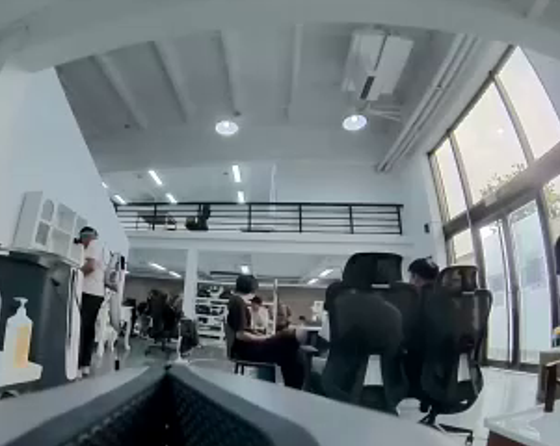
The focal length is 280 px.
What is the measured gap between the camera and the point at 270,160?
285.35 inches

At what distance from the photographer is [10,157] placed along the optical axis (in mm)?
1816

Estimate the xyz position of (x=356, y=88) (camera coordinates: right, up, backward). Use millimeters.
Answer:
(1593, 2561, -5462)

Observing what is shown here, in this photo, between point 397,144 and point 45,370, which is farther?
point 397,144

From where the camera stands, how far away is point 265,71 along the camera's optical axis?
5.965 meters

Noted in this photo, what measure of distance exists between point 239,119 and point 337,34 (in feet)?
10.295

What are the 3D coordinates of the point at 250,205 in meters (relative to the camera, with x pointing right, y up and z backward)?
(-0.719, 0.439, -7.076)

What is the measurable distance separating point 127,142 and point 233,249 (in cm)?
420.0

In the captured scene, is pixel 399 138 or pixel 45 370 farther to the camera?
pixel 399 138

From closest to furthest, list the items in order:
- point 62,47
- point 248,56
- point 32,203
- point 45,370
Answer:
1. point 45,370
2. point 62,47
3. point 32,203
4. point 248,56

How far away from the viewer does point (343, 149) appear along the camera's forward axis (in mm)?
7449

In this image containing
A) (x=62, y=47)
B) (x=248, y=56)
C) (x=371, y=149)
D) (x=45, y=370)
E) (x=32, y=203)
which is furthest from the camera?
(x=371, y=149)

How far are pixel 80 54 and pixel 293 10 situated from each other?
1318 mm

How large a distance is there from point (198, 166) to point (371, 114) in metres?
4.305

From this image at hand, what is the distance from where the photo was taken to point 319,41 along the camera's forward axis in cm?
534.5

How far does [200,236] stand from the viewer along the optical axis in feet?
21.335

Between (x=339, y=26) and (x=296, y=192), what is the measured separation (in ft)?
12.573

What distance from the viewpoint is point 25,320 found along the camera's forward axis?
0.759 meters

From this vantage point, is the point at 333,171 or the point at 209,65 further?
the point at 333,171

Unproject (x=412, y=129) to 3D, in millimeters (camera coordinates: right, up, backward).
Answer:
(2924, 1959, -6170)

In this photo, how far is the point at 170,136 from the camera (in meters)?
6.948

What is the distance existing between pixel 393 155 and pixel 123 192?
7.263m

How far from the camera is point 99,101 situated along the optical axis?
18.574ft
